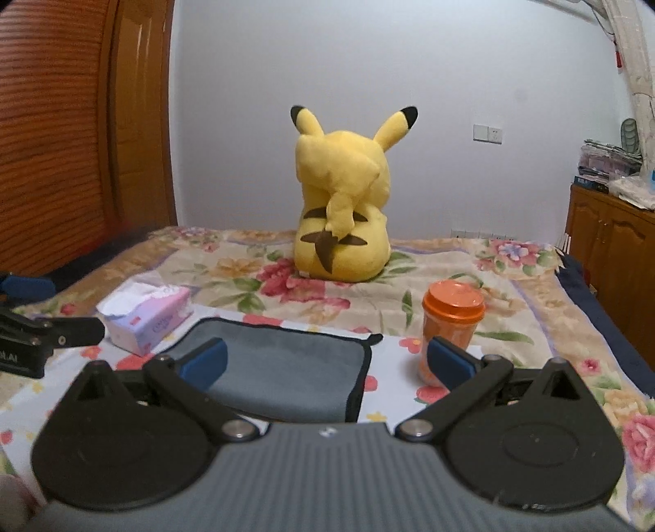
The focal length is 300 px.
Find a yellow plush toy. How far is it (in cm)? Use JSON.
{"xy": [342, 169], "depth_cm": 62.8}
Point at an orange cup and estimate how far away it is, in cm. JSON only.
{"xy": [453, 305], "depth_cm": 33.5}
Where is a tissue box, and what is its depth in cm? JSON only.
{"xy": [137, 331], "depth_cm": 40.5}
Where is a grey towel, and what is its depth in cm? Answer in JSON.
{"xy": [290, 375], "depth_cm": 39.5}
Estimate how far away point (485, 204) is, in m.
1.548
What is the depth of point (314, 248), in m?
0.703
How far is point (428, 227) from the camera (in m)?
1.676
